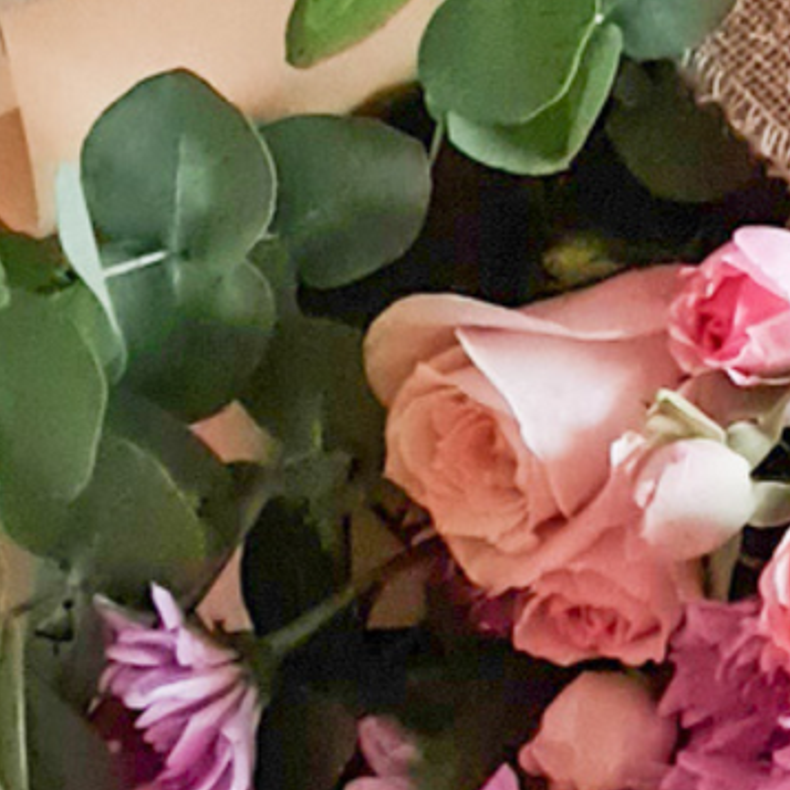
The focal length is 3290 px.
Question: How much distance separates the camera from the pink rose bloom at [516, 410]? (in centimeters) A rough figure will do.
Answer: 62

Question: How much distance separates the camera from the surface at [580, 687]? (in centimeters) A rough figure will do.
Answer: 65

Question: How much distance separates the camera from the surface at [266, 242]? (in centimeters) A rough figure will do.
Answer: 63

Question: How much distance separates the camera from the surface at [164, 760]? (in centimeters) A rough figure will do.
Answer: 64

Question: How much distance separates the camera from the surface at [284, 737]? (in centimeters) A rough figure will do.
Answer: 67

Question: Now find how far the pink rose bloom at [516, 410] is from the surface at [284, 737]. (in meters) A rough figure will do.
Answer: 0.10

